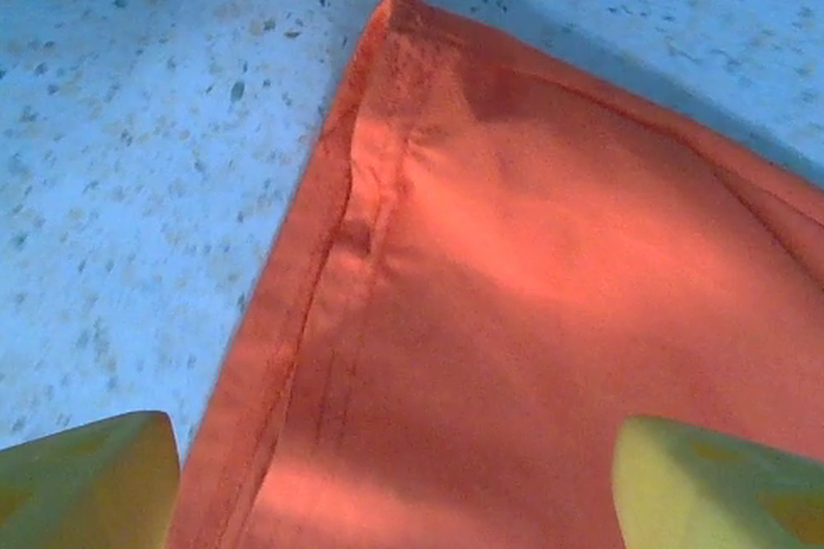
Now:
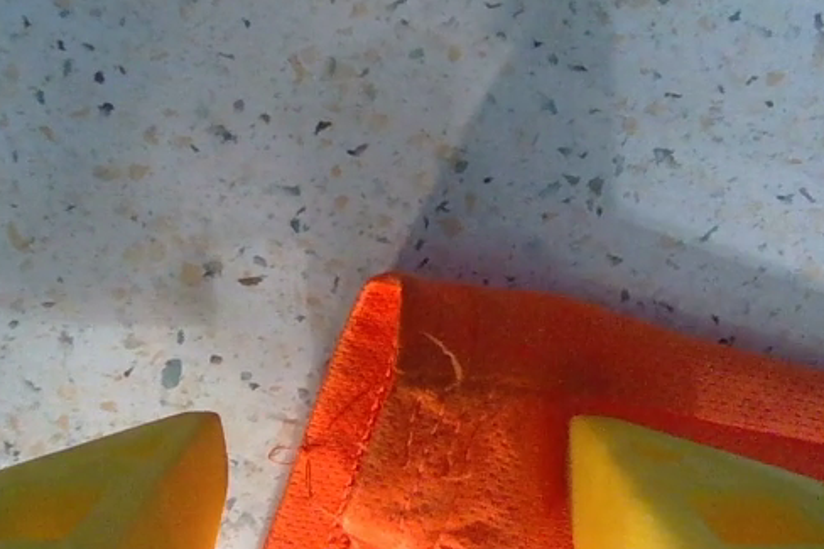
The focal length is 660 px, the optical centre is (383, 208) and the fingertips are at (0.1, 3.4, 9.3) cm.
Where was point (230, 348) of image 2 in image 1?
[276, 77]
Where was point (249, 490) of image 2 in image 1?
[279, 174]
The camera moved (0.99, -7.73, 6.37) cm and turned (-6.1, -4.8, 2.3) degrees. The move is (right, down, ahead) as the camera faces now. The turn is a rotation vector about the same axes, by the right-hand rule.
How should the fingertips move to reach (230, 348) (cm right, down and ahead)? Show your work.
Match in image 1: (276, 77)
Lens distortion: small
Without the rotation = (276, 77) rotated by (6.1, 4.8, -2.3) degrees = (323, 7)
Shift in y = 7 - 348 = -341 px
Pixels from centre = 7 - 208 = -201 px
Depth = (focal length * move down - pixels from centre * move ahead) / shift = (660 * (-7.73) - (-201) * 6.37) / (-341) = (-5101.8 - (-1280.37)) / (-341) = -3821.43 / (-341) = 11.2 cm
Right of the camera = (x - centre x) * depth / focal length = (230 - 383) * 11.2 / 660 = -2.6 cm
Down from the camera = (y - centre y) * depth / focal length = (348 - 208) * 11.2 / 660 = 2.4 cm
Offset = (right, down, depth) - fingertips = (-2.6, 2.4, 11.2) - (0.1, 3.4, 9.3) = (-2.7, -1.0, 1.9) cm
Between the fingers? no
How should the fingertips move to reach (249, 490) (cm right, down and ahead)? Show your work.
Match in image 1: (279, 174)
Lens distortion: small
Without the rotation = (279, 174) rotated by (6.1, 4.8, -2.3) degrees = (332, 107)
Shift in y = 107 - 490 = -383 px
Pixels from centre = 107 - 208 = -101 px
Depth = (focal length * move down - pixels from centre * move ahead) / shift = (660 * (-7.73) - (-101) * 6.37) / (-383) = (-5101.8 - (-643.37)) / (-383) = -4458.43 / (-383) = 11.6 cm
Right of the camera = (x - centre x) * depth / focal length = (249 - 383) * 11.6 / 660 = -2.4 cm
Down from the camera = (y - centre y) * depth / focal length = (490 - 208) * 11.6 / 660 = 5.0 cm
Offset = (right, down, depth) - fingertips = (-2.4, 5.0, 11.6) - (0.1, 3.4, 9.3) = (-2.5, 1.6, 2.3) cm
Between the fingers? no
